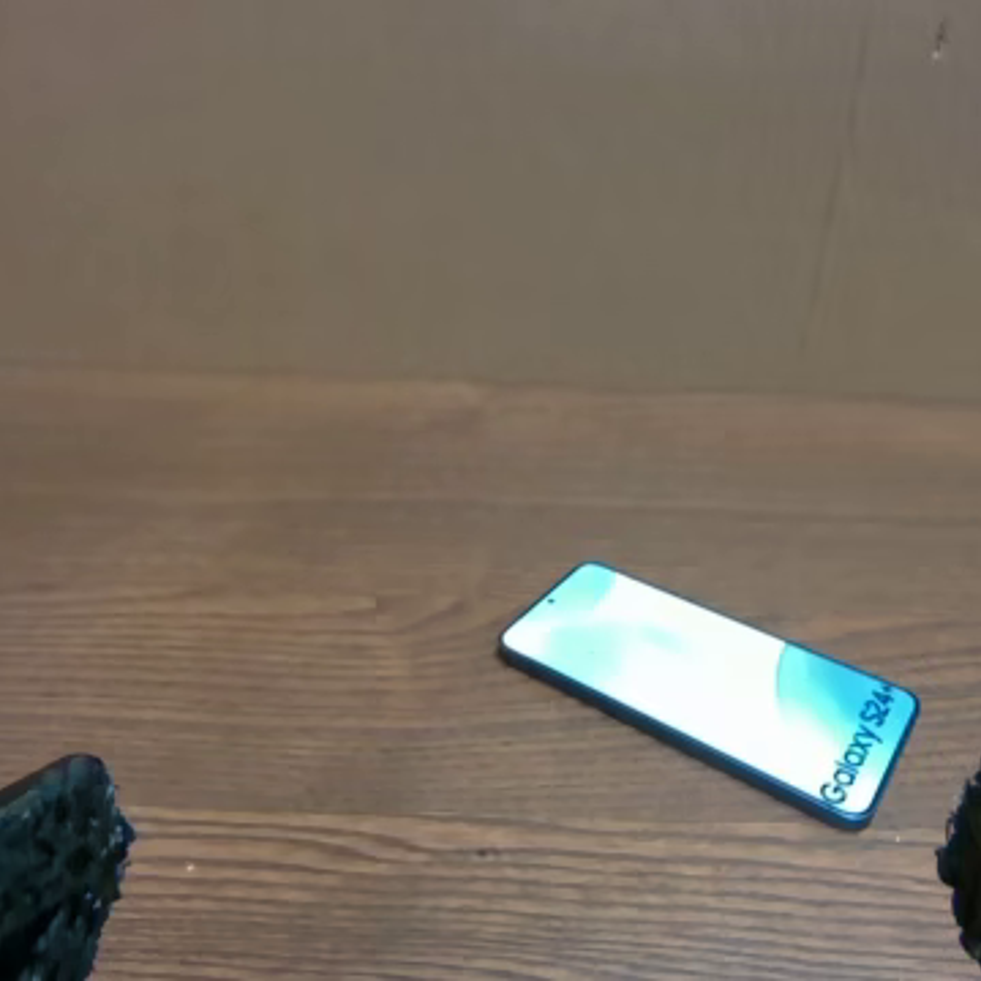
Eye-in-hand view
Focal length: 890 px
Input: How long is the phone at (777, 712) in reality in cm?
Output: Around 15.7 centimetres.
Input: Tell me the distance from the viewpoint to the phone at (777, 712). Measure in cm.
Output: Around 33.9 centimetres.
